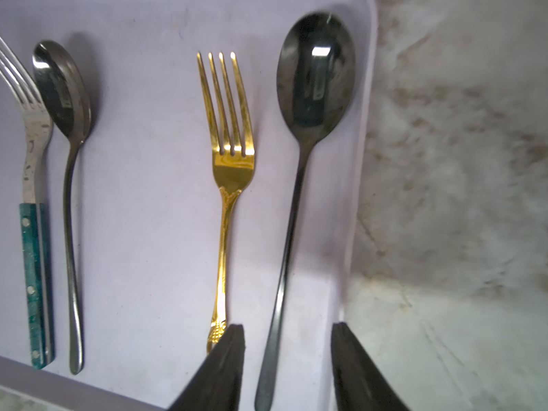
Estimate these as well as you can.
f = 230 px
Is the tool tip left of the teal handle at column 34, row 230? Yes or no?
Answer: no
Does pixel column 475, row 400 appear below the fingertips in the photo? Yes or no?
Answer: Yes.
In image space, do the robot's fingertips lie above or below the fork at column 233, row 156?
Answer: In the photo, the robot's fingertips are below the fork at column 233, row 156.
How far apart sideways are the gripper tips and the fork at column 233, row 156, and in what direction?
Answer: The TCP must translate sideways to align with the fork at column 233, row 156, by 1.4 inches to the left.
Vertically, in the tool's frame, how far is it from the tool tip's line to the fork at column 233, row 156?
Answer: According to the wrist camera, the fork at column 233, row 156 sits relative to the claw's center line at 2.0 inches up.
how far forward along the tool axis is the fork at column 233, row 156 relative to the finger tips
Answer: Along the tool axis, the fork at column 233, row 156 sits beyond the tool tip by 2.8 inches.
